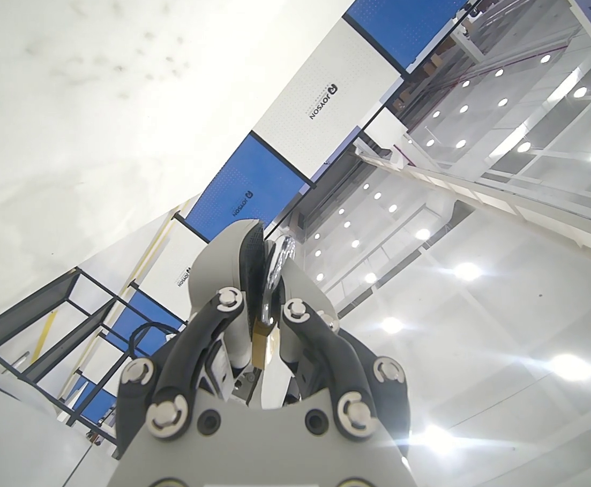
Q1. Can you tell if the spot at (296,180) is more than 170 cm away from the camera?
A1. yes

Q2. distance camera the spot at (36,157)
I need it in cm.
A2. Maybe 12.5 cm.

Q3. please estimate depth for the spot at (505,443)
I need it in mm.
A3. I'd estimate 5573 mm.

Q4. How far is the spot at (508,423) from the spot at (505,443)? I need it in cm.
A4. They're about 44.5 cm apart.

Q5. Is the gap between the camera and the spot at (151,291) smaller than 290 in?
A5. yes

